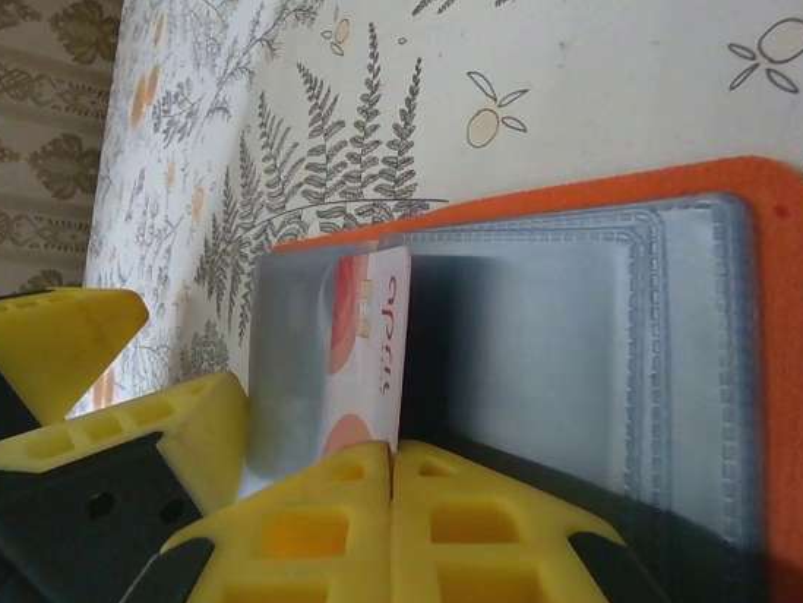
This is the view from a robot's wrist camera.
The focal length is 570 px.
Seen from the wrist camera, the open card holder at (789, 388) is offset from the fingertips by 4.5 centimeters right.
The end-effector-frame vertical offset from the gripper line to the open card holder at (789, 388) comes out to 3.1 centimeters up.
